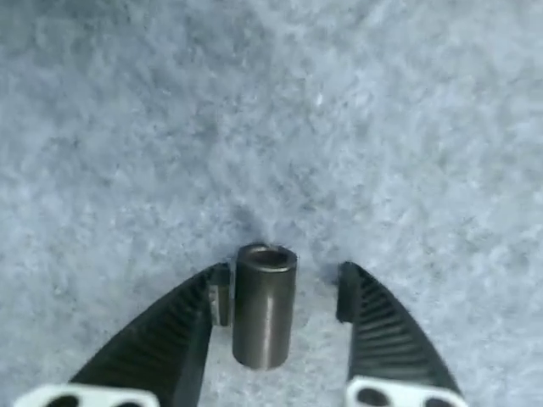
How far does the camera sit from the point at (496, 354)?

14.1 centimeters

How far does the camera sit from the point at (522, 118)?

11.5 centimeters

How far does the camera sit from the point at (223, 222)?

11.5 centimeters

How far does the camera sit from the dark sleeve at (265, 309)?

10.6 centimeters

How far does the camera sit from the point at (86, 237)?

11.3 centimeters

